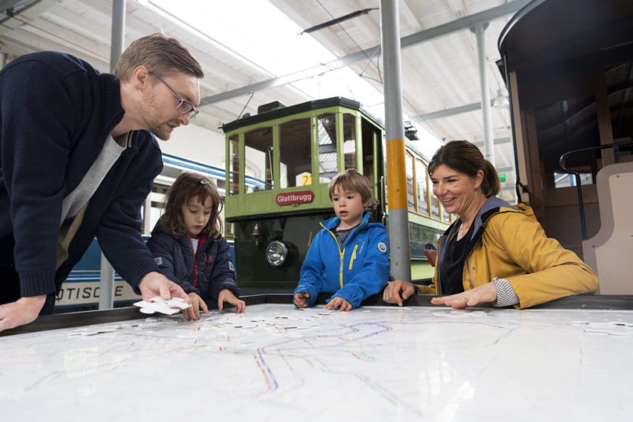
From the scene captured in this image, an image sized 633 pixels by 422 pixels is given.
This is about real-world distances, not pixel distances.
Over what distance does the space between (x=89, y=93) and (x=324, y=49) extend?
19.0ft

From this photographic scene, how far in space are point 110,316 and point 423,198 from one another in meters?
4.00

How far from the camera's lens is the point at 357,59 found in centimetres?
650

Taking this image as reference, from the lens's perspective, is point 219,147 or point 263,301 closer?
point 263,301

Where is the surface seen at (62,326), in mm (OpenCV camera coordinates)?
(-695, 317, 1110)

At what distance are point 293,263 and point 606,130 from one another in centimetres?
237

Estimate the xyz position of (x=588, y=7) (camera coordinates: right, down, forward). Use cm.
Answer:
(149, -112, 222)

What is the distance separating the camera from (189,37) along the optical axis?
622cm

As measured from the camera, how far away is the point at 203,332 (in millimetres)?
970

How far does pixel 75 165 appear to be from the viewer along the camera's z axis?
112cm

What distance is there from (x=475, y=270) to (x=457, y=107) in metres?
8.58

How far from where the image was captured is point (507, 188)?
17.9 metres

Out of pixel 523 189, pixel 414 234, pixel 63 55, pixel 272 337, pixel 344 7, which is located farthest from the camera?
pixel 344 7

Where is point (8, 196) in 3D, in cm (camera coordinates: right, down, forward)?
(-81, -4, 106)

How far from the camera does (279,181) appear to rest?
361cm

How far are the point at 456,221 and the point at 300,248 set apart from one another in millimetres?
1784

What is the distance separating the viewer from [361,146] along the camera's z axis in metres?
3.50

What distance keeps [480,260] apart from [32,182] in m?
1.38

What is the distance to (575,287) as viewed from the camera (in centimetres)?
123

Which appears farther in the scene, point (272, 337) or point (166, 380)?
point (272, 337)

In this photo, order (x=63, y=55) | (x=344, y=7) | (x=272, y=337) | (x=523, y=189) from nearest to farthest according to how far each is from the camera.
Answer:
(x=272, y=337) → (x=63, y=55) → (x=523, y=189) → (x=344, y=7)

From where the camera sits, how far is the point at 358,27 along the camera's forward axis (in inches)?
238

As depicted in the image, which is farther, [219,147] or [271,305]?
[219,147]
